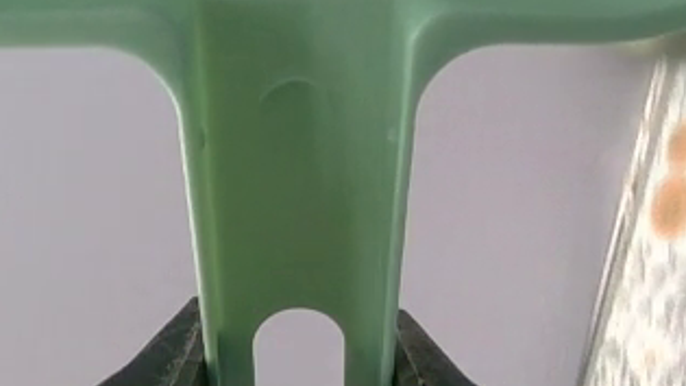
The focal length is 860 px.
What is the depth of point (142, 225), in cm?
53.3
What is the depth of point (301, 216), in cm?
10.2
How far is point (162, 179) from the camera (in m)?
0.53
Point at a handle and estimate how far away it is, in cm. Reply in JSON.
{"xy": [297, 94], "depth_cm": 9.5}
